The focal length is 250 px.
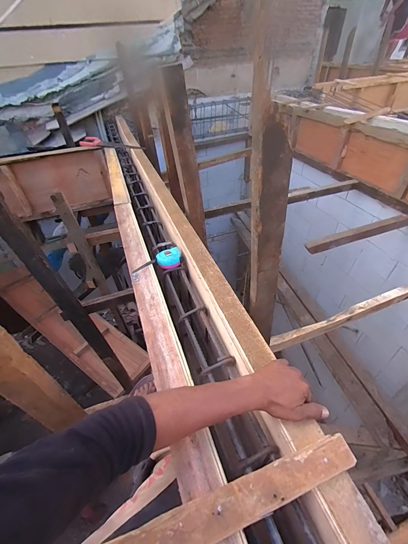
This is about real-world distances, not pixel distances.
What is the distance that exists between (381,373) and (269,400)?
7.382ft

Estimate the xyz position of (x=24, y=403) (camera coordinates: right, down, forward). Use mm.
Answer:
(-389, 285, 545)

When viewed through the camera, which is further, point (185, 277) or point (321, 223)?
point (321, 223)

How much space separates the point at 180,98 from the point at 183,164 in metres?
0.188

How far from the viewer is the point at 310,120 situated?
2106mm

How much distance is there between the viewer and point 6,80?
1.917 metres

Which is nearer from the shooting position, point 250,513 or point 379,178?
point 250,513

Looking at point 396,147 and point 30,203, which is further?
point 30,203

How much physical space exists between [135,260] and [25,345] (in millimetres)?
1814

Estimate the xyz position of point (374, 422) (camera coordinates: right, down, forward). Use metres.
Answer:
(1.070, 0.942, 1.572)

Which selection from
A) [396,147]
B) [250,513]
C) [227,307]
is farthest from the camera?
[396,147]

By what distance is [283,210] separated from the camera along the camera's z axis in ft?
1.575

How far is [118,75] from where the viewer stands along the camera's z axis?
2.207 metres

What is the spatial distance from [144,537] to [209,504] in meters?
0.087

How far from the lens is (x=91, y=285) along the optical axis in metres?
1.743

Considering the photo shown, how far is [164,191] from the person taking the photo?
3.595ft

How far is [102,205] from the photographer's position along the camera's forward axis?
1821mm

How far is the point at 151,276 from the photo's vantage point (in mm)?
700

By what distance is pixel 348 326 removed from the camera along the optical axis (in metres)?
2.305

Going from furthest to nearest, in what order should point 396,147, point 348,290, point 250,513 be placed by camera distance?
1. point 348,290
2. point 396,147
3. point 250,513

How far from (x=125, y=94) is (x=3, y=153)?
116.9 centimetres

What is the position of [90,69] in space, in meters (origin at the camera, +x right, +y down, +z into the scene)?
(-0.929, -1.655, 2.056)

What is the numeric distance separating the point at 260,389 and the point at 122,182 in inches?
42.51
